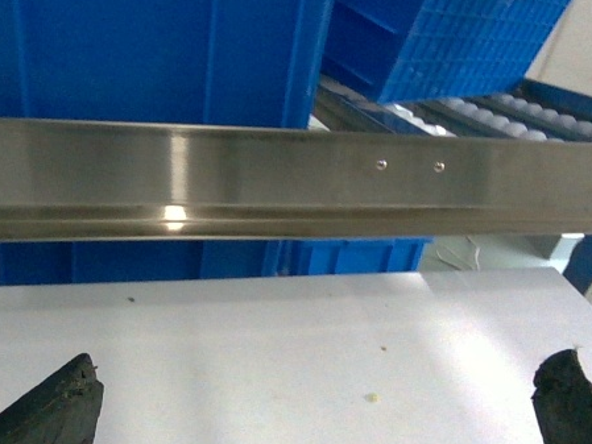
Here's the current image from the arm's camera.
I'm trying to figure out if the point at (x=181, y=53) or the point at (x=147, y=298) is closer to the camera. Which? the point at (x=181, y=53)
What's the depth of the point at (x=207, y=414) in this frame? 40.2 centimetres
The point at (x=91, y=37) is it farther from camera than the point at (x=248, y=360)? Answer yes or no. no
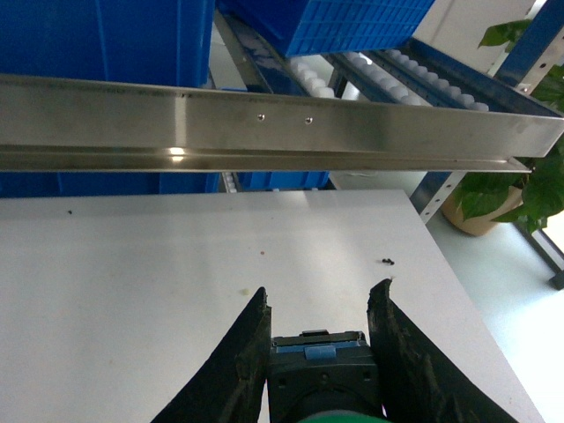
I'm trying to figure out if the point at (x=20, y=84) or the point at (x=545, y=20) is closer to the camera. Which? the point at (x=20, y=84)
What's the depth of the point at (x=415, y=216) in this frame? 59.8 centimetres
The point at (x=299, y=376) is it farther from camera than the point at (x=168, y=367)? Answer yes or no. no
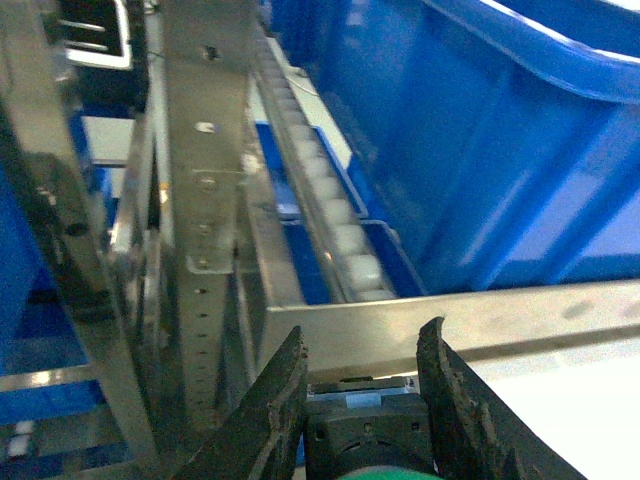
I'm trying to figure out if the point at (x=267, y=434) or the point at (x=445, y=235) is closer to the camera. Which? the point at (x=267, y=434)
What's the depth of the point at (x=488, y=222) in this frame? 22.8 centimetres
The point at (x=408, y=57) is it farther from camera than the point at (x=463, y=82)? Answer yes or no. yes
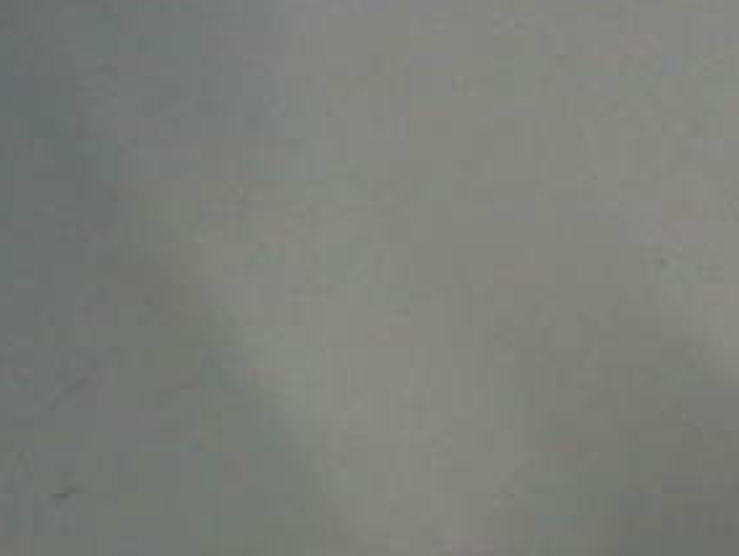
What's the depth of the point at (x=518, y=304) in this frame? 13.4 centimetres
